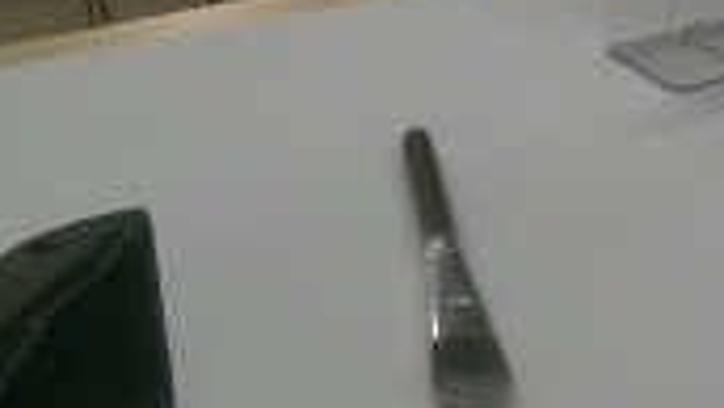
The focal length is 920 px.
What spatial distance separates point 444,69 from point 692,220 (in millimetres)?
159

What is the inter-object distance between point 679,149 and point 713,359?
0.122 metres

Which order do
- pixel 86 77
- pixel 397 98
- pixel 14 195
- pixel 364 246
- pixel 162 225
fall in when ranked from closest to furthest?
pixel 364 246, pixel 162 225, pixel 14 195, pixel 397 98, pixel 86 77

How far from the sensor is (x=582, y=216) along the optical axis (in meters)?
0.313

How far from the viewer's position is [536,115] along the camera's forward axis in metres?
0.379

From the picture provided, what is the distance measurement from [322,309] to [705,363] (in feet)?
0.377

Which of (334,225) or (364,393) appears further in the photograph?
(334,225)

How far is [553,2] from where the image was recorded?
48.9 centimetres

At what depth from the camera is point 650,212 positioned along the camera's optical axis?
0.311 m

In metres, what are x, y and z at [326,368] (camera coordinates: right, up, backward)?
(-0.009, -0.046, -0.262)

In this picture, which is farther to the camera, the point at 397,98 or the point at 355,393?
the point at 397,98

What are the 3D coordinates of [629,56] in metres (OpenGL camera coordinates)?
(0.124, 0.068, -0.410)

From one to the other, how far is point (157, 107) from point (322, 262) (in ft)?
0.474

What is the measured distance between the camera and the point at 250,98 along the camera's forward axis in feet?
1.349

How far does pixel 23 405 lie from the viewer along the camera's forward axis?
7.0cm

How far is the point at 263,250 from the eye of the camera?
12.36 inches

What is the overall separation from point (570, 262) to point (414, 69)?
0.542ft

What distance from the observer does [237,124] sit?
0.394 metres

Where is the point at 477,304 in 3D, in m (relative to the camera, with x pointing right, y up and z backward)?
(0.034, -0.029, -0.265)

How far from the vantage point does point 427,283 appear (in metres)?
0.290

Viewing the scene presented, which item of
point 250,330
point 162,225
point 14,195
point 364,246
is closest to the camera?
point 250,330

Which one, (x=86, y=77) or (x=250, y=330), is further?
(x=86, y=77)

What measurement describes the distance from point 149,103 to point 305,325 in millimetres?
176
